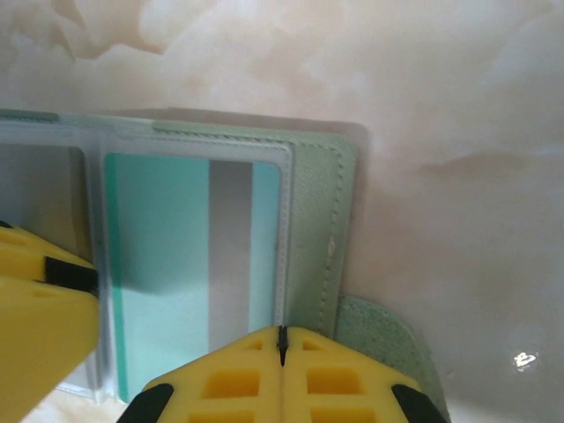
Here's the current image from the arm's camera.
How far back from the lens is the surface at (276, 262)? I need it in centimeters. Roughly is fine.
10 cm
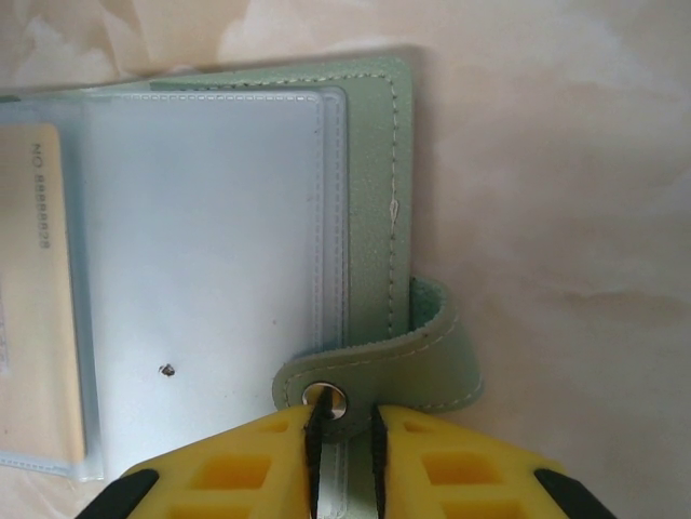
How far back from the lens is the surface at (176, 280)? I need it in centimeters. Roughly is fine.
10 cm
